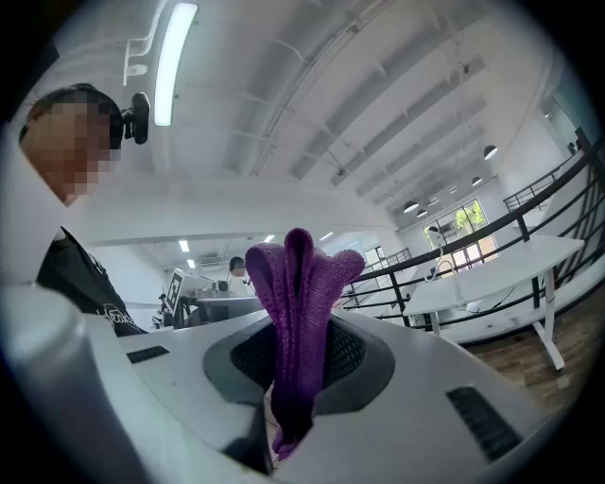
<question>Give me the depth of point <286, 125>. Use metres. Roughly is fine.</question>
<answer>1.91 metres</answer>
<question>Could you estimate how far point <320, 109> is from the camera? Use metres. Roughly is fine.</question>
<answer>2.00 metres</answer>
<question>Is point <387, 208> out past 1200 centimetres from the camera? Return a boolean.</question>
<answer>false</answer>
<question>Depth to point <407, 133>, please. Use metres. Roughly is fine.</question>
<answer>2.90 metres</answer>
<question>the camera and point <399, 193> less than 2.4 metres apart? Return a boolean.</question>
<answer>false</answer>
